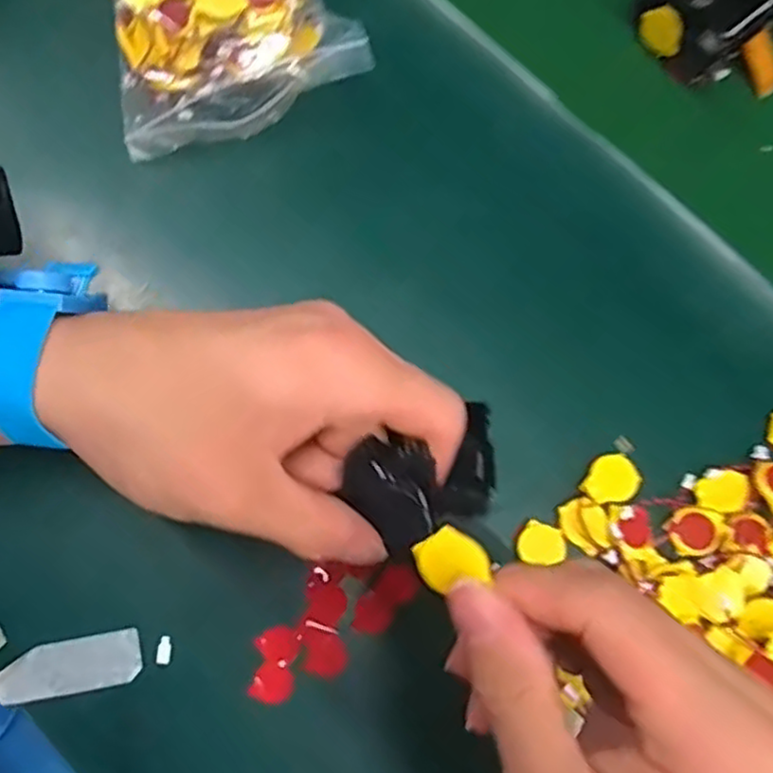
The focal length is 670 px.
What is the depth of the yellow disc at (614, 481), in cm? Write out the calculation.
Edge pixels: (580, 483), (642, 483)
Physical span: about 2.7 cm
Apparent span = 642 - 580 = 62 px
Depth = focal length * physical span / apparent span = 670 * 2.7 / 62 = 29.2 cm
